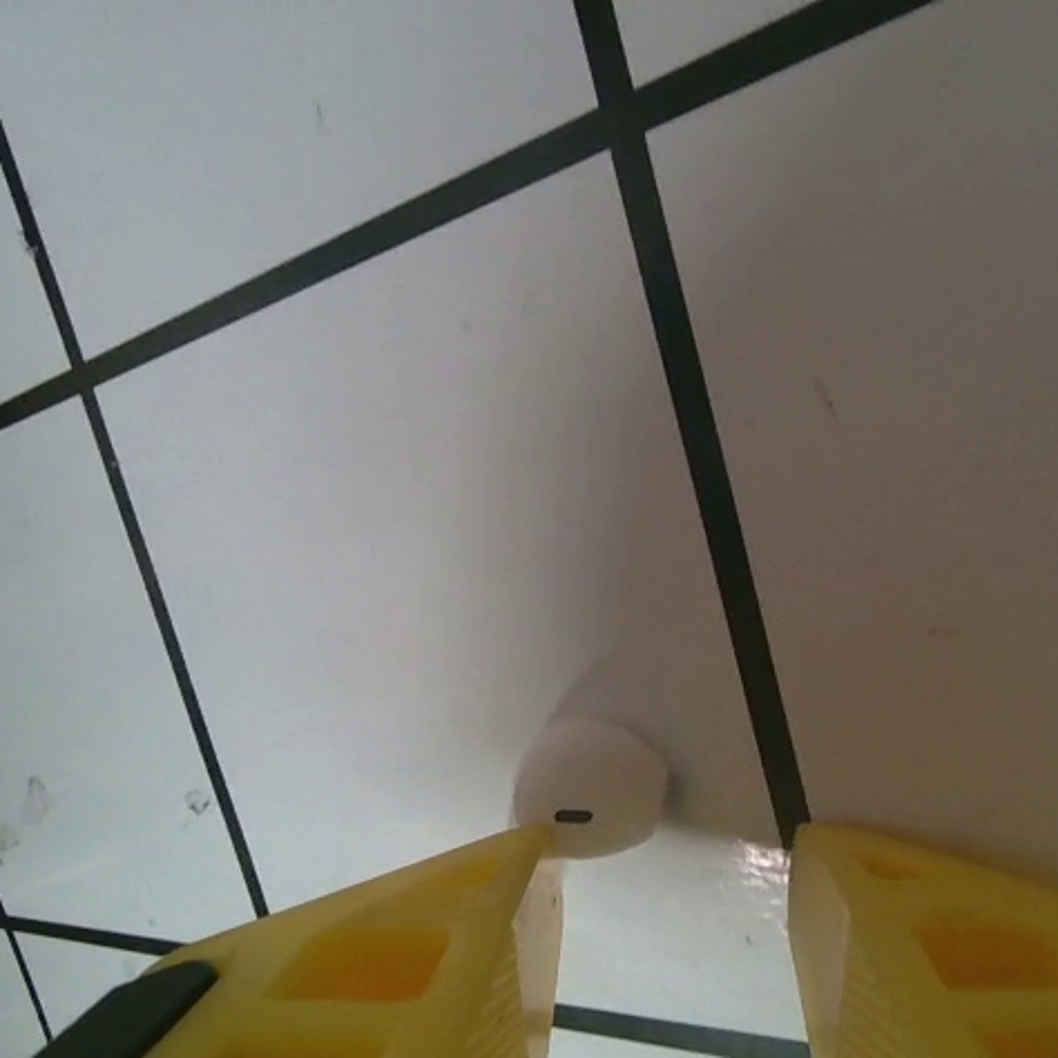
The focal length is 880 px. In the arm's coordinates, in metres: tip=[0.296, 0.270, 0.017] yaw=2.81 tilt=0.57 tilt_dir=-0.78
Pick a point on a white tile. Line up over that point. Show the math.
White tile: pixel (199, 139)
Going straight down, the gripper lands at: (704, 846)
Gap right in the picture ≈ -0.067 m
Gap up in the picture ≈ 0.081 m
Picture right, in the arm's axes = (cos(yaw), sin(yaw)) = (cos(2.81), sin(2.81)) = (-0.946, 0.326)
Picture up, in the arm's axes = (-sin(yaw), cos(yaw)) = (-0.326, -0.946)
Move = gap right · picture right + gap up · picture up = -0.067 · (-0.946, 0.326) + 0.081 · (-0.326, -0.946) = (0.037, -0.098) m
New position = tip + move = (0.296, 0.270) + (0.037, -0.098) = (0.333, 0.172) m
Length of the move = √(0.037² + (-0.098)²) = 0.105 m
Lined up to begin with (within 0.02 m)? 0.105 ≥ 0.02, so no
